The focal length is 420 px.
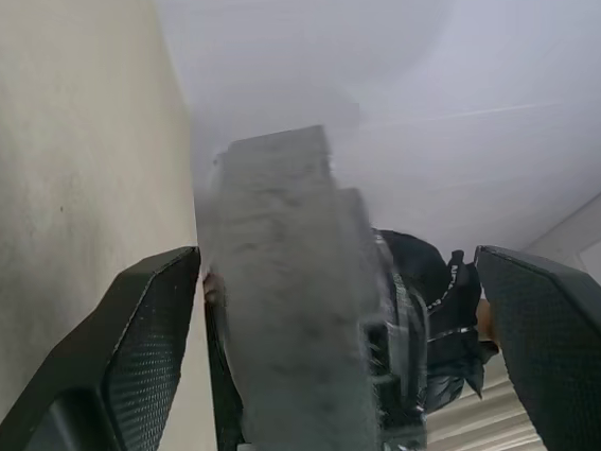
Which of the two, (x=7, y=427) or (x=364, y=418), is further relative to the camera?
(x=364, y=418)

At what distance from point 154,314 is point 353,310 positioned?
0.120ft

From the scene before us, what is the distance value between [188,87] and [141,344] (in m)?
0.760

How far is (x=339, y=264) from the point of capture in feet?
0.287

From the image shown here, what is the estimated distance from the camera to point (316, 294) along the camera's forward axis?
0.081 meters

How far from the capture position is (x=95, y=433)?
0.190 ft

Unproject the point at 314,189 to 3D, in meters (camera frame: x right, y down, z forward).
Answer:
(0.003, -0.009, 0.099)

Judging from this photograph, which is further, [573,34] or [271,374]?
[573,34]

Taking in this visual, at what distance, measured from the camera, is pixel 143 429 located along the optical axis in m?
0.067

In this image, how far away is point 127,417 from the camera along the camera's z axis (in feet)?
0.203

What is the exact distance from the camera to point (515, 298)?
8.6cm

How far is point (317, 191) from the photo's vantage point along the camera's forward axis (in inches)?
3.89

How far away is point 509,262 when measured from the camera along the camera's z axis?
0.090 metres

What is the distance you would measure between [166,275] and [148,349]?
16mm

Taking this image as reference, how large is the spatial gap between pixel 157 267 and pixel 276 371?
3.0 cm

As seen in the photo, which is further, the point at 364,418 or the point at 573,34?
the point at 573,34

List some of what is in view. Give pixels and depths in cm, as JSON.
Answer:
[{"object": "grey housing", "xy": [293, 308], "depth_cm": 8.1}]

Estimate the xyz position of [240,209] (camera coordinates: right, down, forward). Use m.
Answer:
(-0.014, -0.004, 0.096)
